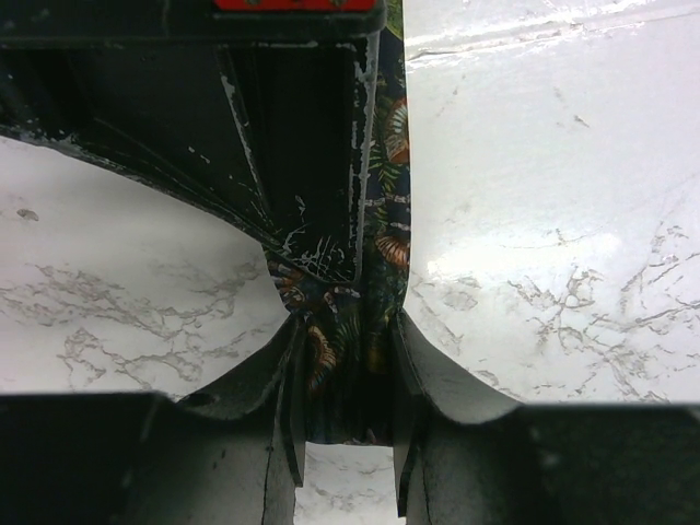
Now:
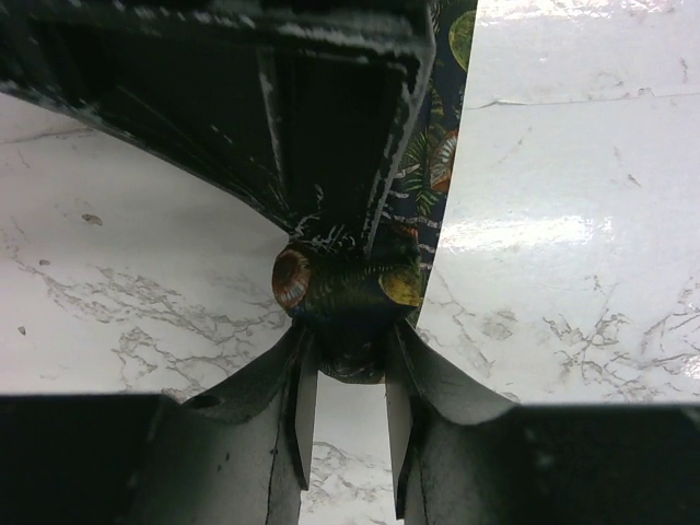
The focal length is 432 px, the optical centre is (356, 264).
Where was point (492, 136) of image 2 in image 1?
[426, 88]
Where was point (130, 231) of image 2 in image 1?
[67, 224]
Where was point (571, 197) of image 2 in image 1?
[518, 145]
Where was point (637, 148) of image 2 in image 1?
[578, 86]
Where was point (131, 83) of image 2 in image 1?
moved
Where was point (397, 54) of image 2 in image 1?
moved
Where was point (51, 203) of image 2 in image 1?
out of view
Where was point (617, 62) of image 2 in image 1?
[543, 0]
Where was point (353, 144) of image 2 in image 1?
moved
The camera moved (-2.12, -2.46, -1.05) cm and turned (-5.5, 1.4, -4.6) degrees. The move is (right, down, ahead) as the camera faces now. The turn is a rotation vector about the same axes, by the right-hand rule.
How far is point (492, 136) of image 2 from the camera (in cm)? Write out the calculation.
Match in image 1: (426, 88)
Lens distortion: small
Without the rotation = (426, 88) rotated by (5.5, -1.4, 4.6) degrees = (434, 45)
Disparity in y = 45 − 136 = -91 px
Pixels from centre = 45 − 264 = -219 px
Depth = (focal length × move down − pixels from centre × move ahead) ÷ disparity = (432 × (-2.46) − (-219) × (-1.05)) ÷ (-91) = (-1062.72 − 229.95) ÷ (-91) = -1292.67 ÷ (-91) = 14.2 cm
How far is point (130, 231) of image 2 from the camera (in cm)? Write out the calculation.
Match in image 1: (67, 224)
Lens distortion: small
Without the rotation = (67, 224) rotated by (5.5, -1.4, 4.6) degrees = (53, 156)
Disparity in x = 53 − 130 = -77 px
Pixels from centre = 53 − 356 = -303 px
Depth = (focal length × move right − pixels from centre × move ahead) ÷ disparity = (432 × (-2.12) − (-303) × (-1.05)) ÷ (-77) = (-915.84 − 318.15) ÷ (-77) = -1233.99 ÷ (-77) = 16.0 cm
